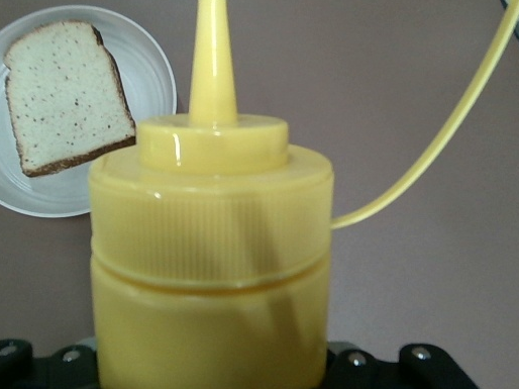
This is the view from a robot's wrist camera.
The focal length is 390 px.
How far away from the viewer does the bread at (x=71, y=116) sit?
about 35.1 cm
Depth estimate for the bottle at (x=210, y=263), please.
about 7.5 cm
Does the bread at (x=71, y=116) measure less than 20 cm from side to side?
yes
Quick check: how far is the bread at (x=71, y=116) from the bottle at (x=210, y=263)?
about 32.4 cm
